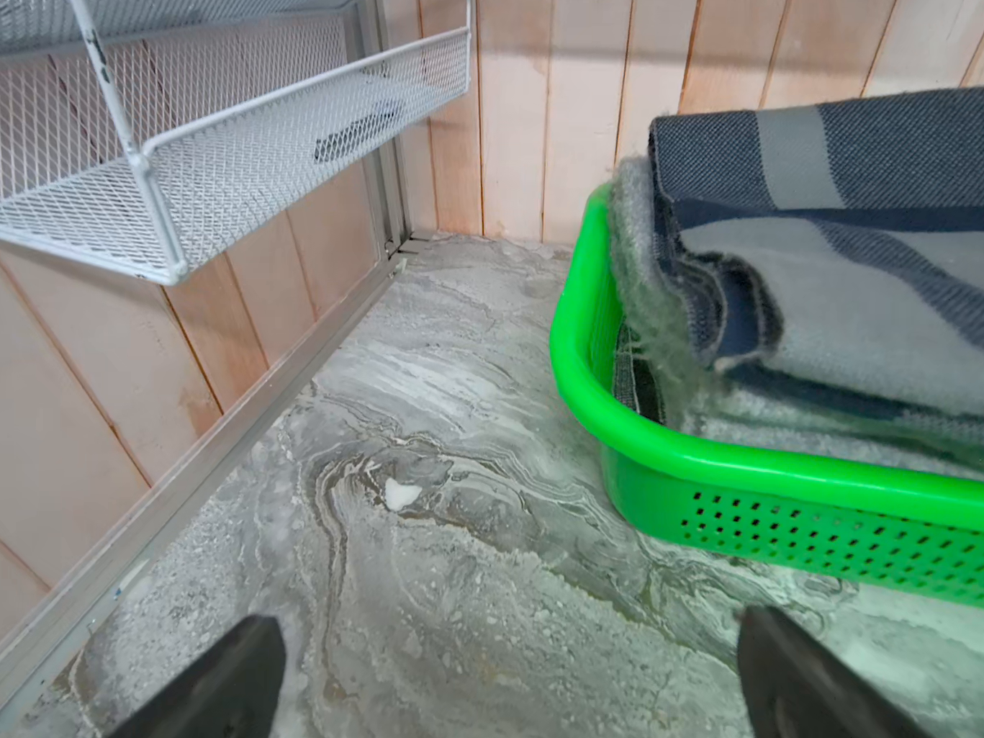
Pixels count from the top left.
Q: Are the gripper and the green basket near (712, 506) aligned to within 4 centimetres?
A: No
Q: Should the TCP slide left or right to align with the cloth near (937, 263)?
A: right
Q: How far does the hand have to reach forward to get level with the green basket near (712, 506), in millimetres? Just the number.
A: 85
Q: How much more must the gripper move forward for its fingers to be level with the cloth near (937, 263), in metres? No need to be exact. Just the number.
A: 0.11
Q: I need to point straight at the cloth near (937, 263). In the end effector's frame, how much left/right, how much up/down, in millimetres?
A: right: 158 and up: 34
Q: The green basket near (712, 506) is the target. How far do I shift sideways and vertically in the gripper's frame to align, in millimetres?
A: right: 81 and down: 52
